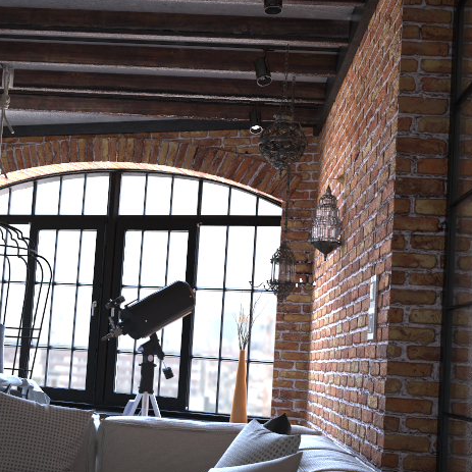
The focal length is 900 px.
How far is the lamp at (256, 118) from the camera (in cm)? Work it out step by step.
Opposite edges: (256, 104), (256, 134)
Actual span ~ 20.3 cm
Span in the image = 134 - 104 = 30 px
Distance = focal length * actual span / span in the image = 900 * 20.3 / 30 = 609.0 cm
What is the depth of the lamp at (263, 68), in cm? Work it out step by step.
Opposite edges: (265, 50), (260, 86)
Actual span ~ 20.7 cm
Span in the image = sqrt((265 - 260)**2 + (86 - 50)**2) = 36 px
Distance = focal length * actual span / span in the image = 900 * 20.7 / 36 = 517.5 cm
